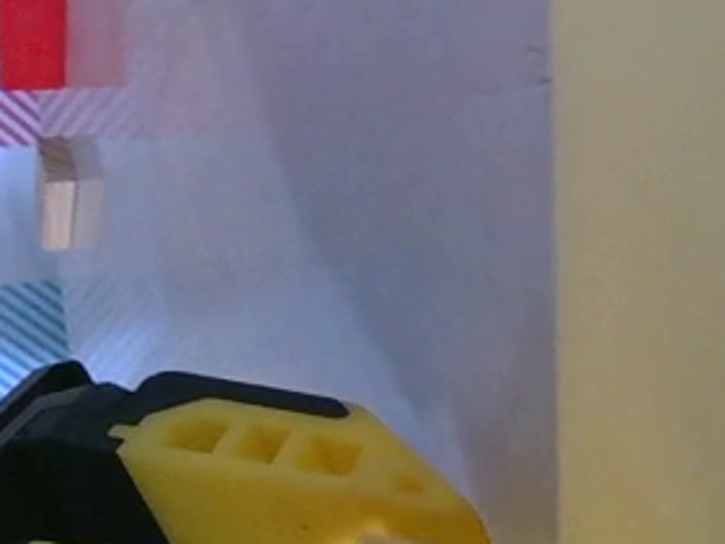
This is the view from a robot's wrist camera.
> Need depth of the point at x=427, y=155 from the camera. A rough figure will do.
0.18 metres
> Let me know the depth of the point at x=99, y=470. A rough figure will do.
0.17 metres
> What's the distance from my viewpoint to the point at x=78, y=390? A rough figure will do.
0.19 metres
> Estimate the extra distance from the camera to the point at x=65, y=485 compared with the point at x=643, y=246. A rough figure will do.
0.04 metres
